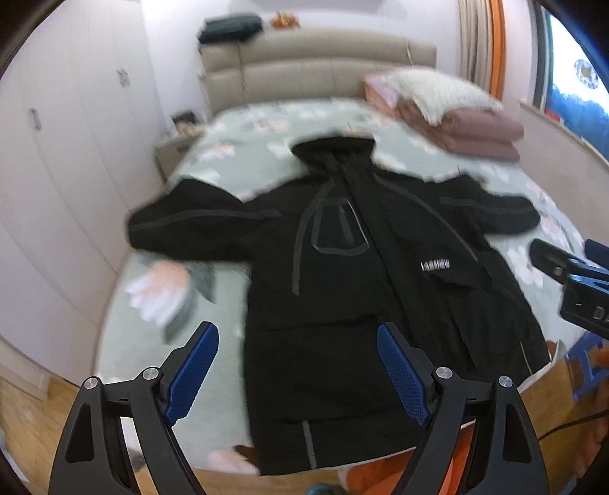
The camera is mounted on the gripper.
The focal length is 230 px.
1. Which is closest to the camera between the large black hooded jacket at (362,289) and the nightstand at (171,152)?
large black hooded jacket
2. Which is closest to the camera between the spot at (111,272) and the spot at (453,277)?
spot at (453,277)
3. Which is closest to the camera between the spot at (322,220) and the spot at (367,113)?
spot at (322,220)
